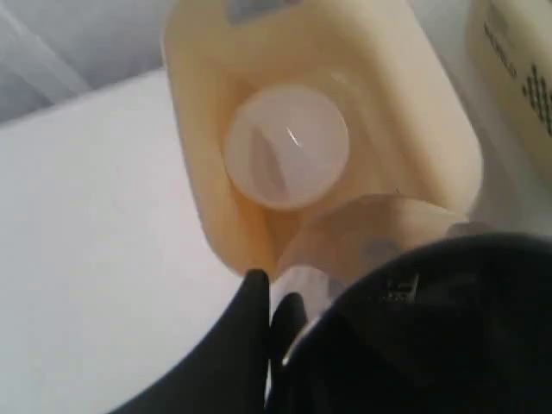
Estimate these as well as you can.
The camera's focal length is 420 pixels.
**Question:** Say how far point <44, 259> is from the round white bowl @ <286, 147>.
**Answer:** 11.0 inches.

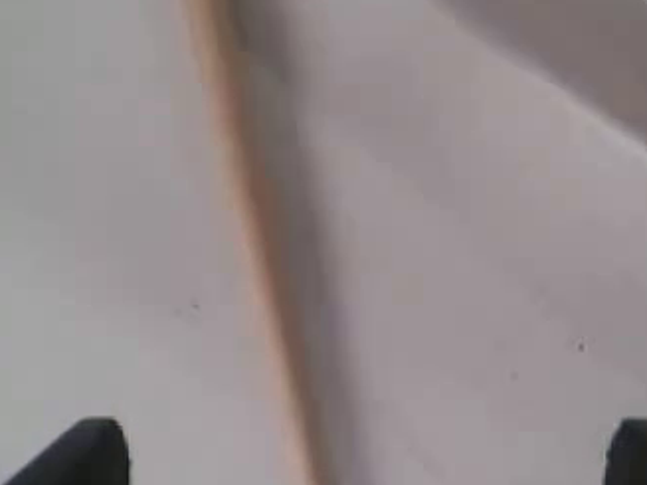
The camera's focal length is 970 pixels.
**Question:** Say how far the chopstick @ <244, 212> is from point <262, 387>.
**Answer:** 1.2 inches.

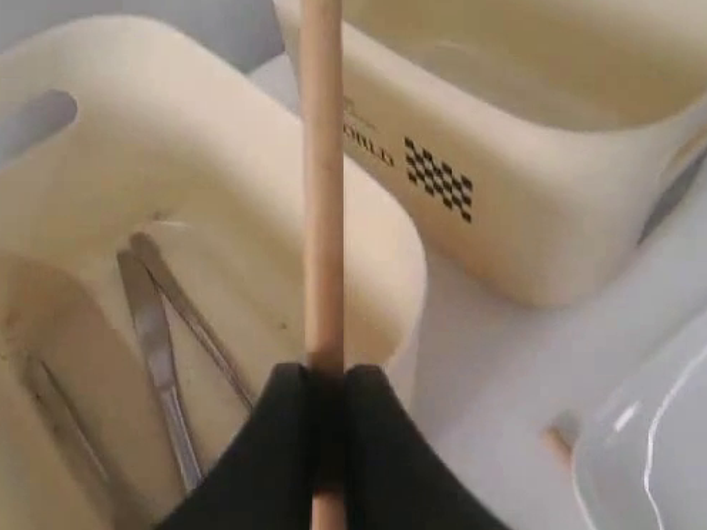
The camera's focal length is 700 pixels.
**Question:** Say how far point <409, 458> is from the chopstick @ <321, 133>.
**Answer:** 1.7 inches.

